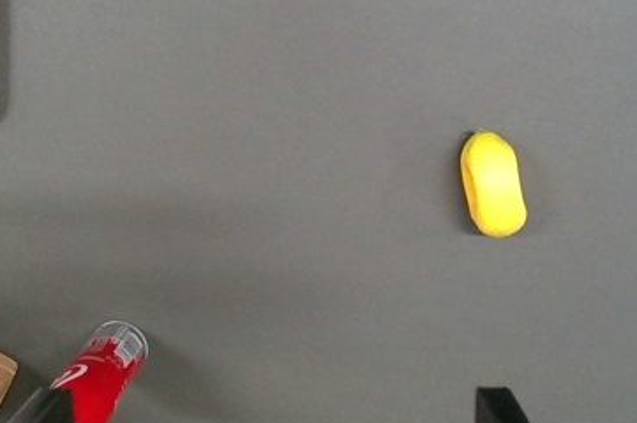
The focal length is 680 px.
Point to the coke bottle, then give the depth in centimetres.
(99,379), 52.0 cm

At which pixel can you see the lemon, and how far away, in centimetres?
(493,184), 51.9 cm

